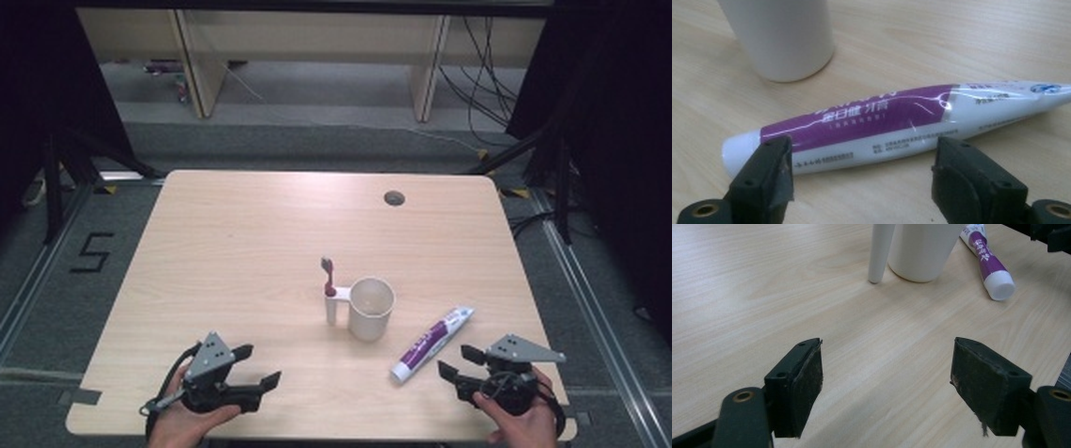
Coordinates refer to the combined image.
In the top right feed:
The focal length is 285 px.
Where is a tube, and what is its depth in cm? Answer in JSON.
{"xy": [887, 128], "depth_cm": 15.3}
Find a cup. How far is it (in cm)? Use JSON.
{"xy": [779, 25], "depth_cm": 17.8}
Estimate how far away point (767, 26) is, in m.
0.178
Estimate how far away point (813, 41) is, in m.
0.198
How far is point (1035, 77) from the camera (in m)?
0.186
